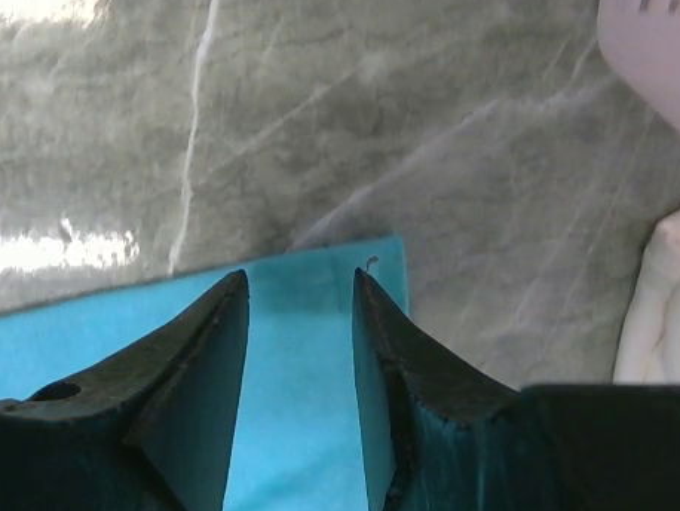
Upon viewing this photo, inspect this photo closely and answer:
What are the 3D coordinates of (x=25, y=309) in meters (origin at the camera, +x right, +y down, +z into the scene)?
(-0.086, 0.015, 0.157)

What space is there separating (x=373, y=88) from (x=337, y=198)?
0.03 metres

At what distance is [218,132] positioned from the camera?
146mm

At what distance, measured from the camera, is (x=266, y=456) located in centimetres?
18.9

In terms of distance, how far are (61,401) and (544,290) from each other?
14.7cm

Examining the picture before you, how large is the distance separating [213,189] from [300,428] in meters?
0.08

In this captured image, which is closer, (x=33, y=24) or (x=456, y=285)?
(x=33, y=24)

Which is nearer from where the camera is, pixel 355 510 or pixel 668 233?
pixel 668 233

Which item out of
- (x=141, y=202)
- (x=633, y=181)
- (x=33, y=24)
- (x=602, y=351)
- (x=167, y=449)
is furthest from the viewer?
(x=602, y=351)

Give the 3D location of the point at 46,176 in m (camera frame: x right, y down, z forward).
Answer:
(-0.074, -0.020, 0.143)

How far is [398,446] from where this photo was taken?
0.225 ft

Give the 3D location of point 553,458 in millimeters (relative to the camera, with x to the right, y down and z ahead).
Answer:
(12, 11, 33)

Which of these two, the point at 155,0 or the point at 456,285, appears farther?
the point at 456,285

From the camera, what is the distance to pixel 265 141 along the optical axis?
0.15 m

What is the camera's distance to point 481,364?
19.0 centimetres

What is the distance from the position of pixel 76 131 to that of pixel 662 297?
0.561 ft

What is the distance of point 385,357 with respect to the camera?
0.305 ft

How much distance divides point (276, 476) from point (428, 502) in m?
0.14

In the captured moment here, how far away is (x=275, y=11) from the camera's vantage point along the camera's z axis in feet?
0.45

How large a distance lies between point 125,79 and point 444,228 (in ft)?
0.31

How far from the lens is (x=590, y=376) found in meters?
0.20

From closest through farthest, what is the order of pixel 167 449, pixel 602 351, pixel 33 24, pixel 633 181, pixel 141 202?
pixel 167 449, pixel 33 24, pixel 141 202, pixel 633 181, pixel 602 351

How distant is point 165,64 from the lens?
13.7 centimetres
